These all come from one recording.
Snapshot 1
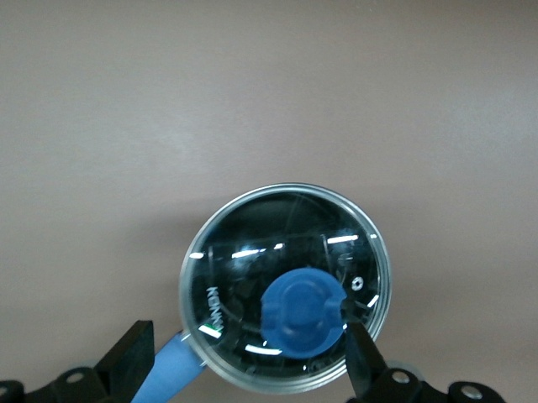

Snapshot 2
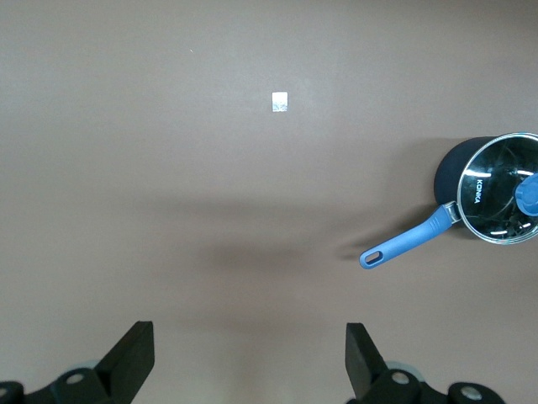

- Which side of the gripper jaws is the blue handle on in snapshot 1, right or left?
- Left.
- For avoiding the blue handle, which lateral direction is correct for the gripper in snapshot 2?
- Left.
